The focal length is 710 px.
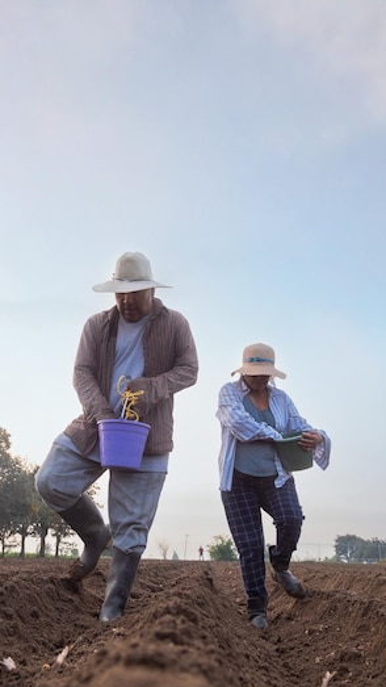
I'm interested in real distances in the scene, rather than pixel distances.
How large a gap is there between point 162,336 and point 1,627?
6.93 ft

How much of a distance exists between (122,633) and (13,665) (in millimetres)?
614

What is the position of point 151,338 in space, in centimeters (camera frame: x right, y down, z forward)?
(-29, -3, 499)

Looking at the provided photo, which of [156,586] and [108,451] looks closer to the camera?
[108,451]

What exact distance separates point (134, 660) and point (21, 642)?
2.84 metres

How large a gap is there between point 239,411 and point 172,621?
3.38m

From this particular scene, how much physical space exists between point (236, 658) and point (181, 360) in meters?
2.38

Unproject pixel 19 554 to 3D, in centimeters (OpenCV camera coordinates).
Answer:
(-1263, 1537, 5152)

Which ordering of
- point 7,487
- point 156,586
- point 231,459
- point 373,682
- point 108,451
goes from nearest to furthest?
point 373,682 → point 108,451 → point 231,459 → point 156,586 → point 7,487

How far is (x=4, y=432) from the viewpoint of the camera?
43.5m

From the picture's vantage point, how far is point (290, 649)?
4.93 m

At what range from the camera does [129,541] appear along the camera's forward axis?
4.68m

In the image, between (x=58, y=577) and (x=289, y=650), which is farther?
(x=58, y=577)

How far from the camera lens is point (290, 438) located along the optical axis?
5474 mm

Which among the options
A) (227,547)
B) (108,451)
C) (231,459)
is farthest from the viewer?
(227,547)

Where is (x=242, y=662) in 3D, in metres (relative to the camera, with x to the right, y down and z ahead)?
(0.21, 1.38, 3.09)

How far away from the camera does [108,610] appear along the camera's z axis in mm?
4571

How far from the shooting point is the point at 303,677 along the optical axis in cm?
397

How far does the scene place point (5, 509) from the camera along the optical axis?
39.8m

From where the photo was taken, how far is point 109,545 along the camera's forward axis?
213 inches

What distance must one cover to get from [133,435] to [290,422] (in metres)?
1.94

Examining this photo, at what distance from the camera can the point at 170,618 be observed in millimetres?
2175

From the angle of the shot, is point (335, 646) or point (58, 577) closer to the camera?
point (335, 646)
